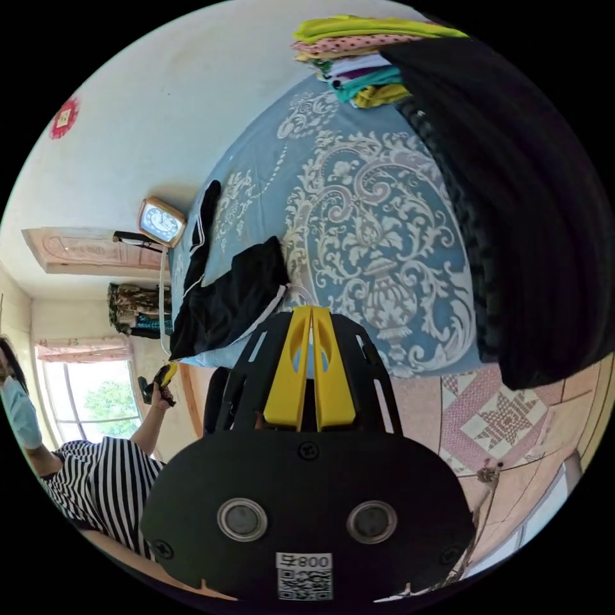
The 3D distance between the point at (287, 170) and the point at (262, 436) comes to 49 cm.
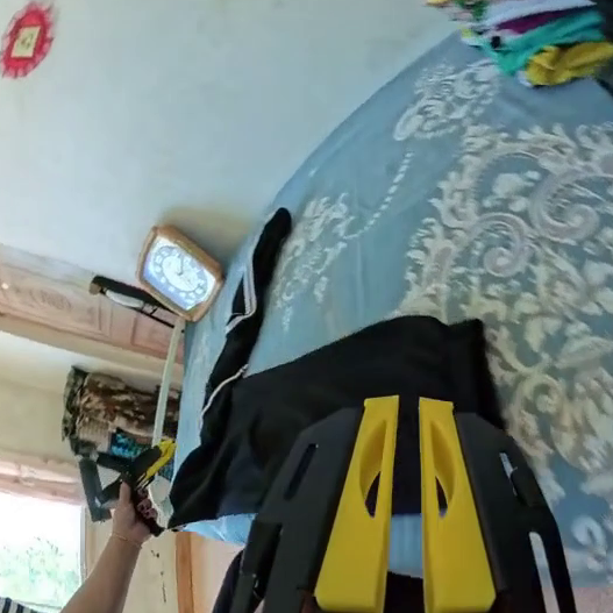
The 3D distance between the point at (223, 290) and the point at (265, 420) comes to 83 cm.
